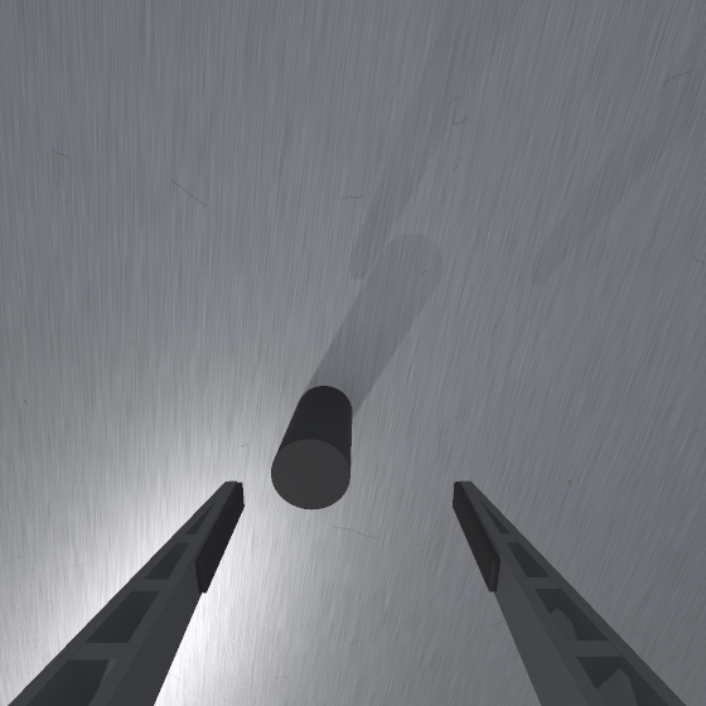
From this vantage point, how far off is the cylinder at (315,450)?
approx. 0.116 m
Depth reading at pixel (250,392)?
approx. 0.167 m
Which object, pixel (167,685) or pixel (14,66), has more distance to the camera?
pixel (167,685)
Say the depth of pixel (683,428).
approx. 0.169 m
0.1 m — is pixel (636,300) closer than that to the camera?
no
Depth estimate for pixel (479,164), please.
approx. 0.142 m
